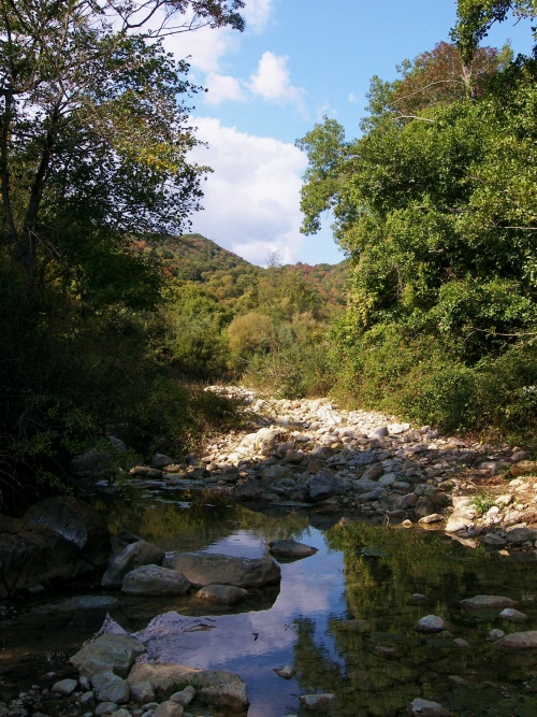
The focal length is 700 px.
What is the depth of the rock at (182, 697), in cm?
437.1
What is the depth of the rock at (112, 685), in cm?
449.2
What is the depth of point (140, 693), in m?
4.45
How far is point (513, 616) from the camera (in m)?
5.90
